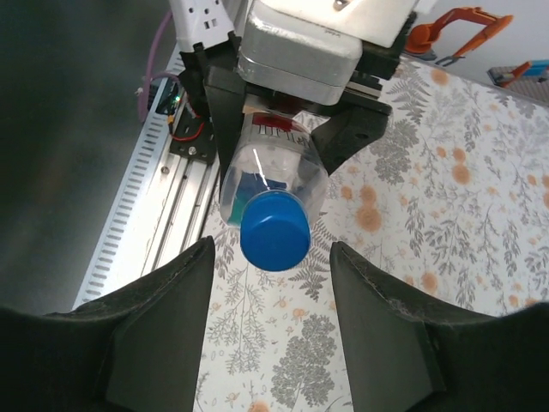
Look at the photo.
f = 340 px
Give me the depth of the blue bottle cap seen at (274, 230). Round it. 14 cm.
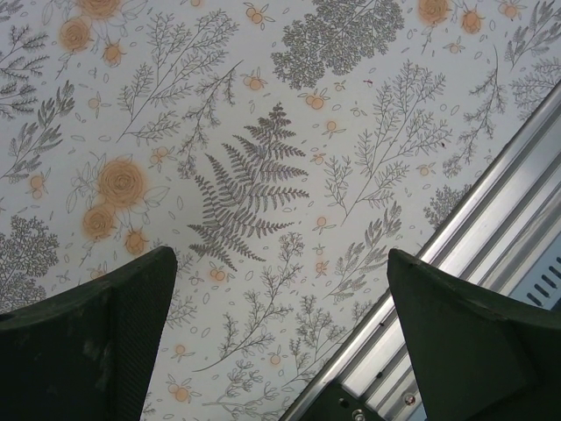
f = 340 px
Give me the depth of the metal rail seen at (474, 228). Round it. 32 cm.
